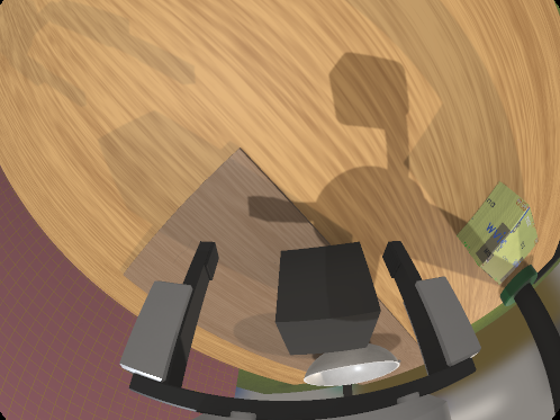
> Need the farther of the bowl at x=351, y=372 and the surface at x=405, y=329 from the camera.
the bowl at x=351, y=372
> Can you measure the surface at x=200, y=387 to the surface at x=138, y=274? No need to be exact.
55 centimeters
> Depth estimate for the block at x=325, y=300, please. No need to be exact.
12 centimeters
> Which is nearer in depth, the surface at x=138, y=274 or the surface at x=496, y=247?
the surface at x=496, y=247
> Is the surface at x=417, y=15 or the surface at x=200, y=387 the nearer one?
the surface at x=417, y=15
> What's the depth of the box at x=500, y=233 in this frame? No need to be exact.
10 centimeters
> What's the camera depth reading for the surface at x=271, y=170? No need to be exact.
13 centimeters
